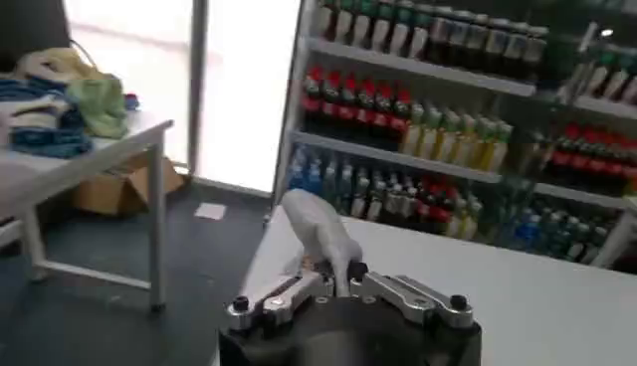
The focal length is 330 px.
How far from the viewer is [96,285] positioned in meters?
1.292

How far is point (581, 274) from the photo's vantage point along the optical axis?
2.023ft

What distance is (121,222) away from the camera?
1.703m

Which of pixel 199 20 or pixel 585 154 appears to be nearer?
pixel 585 154

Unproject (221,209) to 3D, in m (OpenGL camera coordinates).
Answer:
(-0.591, -0.133, -1.982)

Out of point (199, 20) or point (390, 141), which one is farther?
point (199, 20)

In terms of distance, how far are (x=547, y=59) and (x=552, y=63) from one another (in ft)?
0.128

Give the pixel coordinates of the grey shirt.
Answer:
(317, 228)

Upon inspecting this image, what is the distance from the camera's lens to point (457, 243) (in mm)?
635

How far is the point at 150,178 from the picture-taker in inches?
40.98

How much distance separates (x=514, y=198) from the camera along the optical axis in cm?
129.2

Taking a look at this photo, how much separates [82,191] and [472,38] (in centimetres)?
191.3

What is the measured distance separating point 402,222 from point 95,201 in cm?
152.4

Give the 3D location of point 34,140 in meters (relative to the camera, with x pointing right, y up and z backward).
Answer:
(-0.552, 0.090, -0.631)

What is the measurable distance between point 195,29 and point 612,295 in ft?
6.546

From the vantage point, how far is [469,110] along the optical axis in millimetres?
1595

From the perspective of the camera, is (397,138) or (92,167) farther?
(397,138)

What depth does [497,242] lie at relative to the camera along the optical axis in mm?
1389
